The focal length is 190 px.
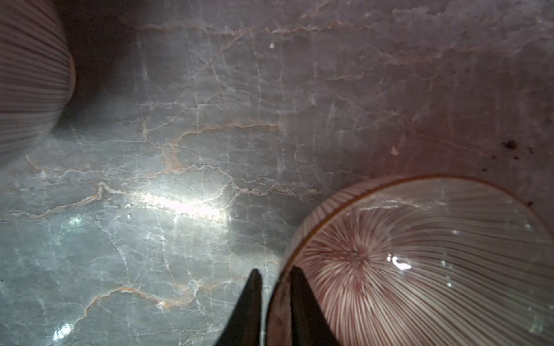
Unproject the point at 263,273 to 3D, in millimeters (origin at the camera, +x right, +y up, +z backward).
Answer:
(-7, -66, -132)

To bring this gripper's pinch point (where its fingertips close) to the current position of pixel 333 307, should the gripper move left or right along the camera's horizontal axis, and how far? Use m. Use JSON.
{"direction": "right", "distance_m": 0.036}

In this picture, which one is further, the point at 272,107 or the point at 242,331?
the point at 272,107

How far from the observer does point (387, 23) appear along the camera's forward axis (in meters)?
0.109

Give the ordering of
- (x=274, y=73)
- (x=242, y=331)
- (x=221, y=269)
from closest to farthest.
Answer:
(x=242, y=331)
(x=274, y=73)
(x=221, y=269)

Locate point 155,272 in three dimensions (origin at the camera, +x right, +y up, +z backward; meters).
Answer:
(-0.078, -0.064, -0.129)

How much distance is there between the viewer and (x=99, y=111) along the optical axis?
0.366 feet

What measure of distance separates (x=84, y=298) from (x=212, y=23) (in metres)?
0.184

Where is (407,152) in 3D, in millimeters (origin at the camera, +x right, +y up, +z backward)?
(84, 10, -122)

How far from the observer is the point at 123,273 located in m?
0.129

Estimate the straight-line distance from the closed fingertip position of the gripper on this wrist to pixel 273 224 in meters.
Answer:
0.035

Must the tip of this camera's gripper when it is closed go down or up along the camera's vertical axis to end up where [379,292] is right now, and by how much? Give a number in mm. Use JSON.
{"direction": "down", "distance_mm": 20}

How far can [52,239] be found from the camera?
0.123m

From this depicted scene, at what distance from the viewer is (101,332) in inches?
5.33

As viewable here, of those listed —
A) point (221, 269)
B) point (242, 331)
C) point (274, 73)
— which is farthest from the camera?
point (221, 269)

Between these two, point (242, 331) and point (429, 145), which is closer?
point (242, 331)

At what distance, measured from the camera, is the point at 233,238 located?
0.127 meters

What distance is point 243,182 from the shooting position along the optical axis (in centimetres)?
12.0

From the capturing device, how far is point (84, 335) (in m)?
0.135

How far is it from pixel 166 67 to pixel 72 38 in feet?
0.167

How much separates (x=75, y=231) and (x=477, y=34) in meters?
0.268

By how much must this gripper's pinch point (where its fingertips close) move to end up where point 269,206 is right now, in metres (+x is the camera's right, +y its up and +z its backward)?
(-0.003, 0.029, -0.028)

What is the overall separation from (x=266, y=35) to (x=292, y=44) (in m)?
0.015

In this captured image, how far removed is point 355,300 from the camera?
4.73 inches

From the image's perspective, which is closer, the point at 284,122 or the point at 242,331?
the point at 242,331

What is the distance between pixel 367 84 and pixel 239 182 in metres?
0.094

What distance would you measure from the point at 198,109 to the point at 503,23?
7.16 inches
